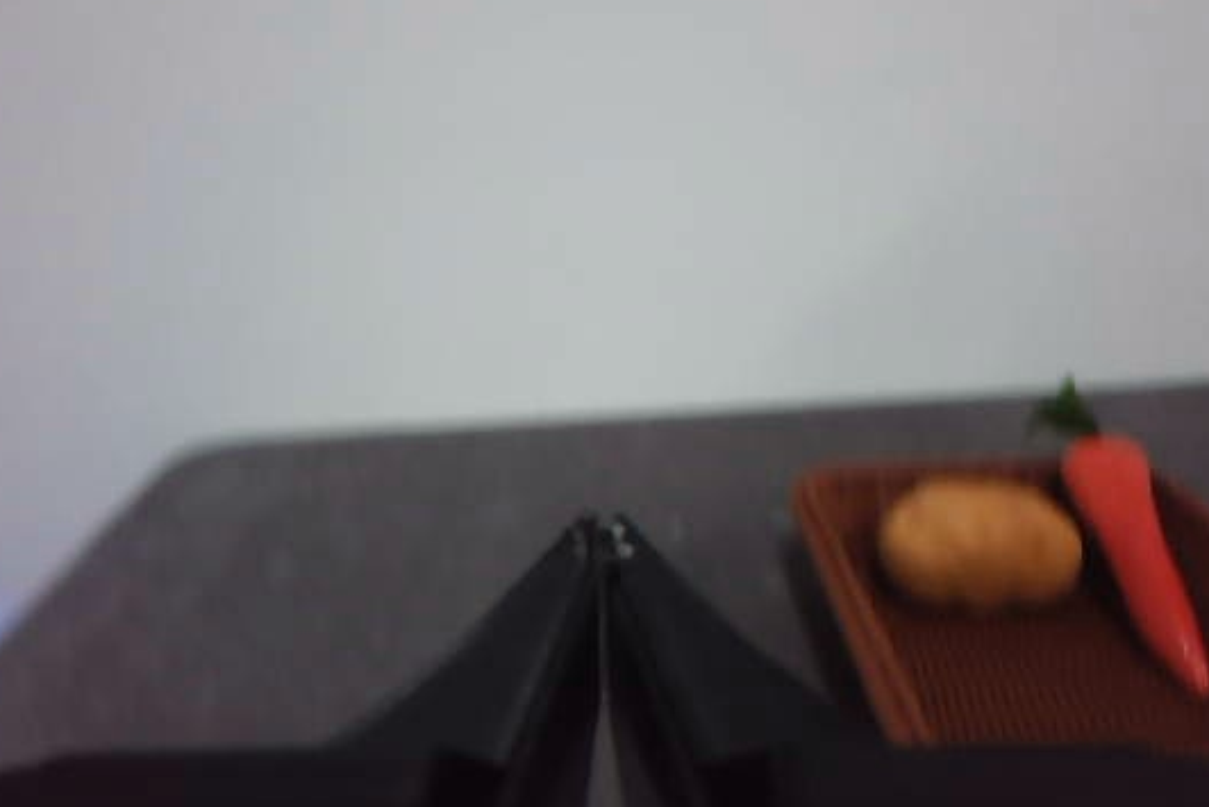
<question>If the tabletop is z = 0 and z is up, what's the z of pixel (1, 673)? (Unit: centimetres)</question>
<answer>0.0 centimetres</answer>
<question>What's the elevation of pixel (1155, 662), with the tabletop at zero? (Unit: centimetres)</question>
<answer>1.5 centimetres</answer>
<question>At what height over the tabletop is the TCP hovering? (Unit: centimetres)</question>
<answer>23.7 centimetres</answer>
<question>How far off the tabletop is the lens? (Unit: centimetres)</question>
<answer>30.2 centimetres</answer>
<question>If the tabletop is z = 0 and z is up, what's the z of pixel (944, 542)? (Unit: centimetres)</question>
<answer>5.8 centimetres</answer>
